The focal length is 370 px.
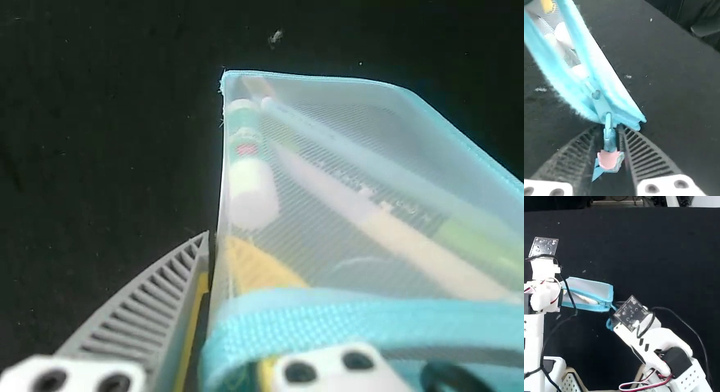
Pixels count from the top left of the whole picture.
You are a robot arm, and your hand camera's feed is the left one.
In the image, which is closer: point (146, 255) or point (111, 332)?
point (111, 332)

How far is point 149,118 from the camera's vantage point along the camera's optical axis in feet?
0.82

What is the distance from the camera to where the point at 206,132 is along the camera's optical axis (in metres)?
0.26

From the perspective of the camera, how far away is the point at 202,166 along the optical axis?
0.25 meters

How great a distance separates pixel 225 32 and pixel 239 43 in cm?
1.3

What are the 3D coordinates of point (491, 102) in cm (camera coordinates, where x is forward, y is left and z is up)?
(25.8, -16.4, 6.1)

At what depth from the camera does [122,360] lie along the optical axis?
8.2 centimetres

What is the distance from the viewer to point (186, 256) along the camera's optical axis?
125mm

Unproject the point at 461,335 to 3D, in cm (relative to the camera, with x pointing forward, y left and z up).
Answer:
(8.8, -4.9, -3.4)

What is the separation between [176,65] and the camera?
266 millimetres

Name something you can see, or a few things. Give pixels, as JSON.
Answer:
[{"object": "glue stick", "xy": [248, 167]}]

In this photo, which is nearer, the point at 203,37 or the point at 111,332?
the point at 111,332

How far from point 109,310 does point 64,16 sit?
0.26 metres

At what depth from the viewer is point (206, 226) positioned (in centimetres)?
24.2

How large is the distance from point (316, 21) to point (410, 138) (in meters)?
0.11

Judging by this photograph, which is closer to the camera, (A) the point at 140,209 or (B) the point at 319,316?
(B) the point at 319,316

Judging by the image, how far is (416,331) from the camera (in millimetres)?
88

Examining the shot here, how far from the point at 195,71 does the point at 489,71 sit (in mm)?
205
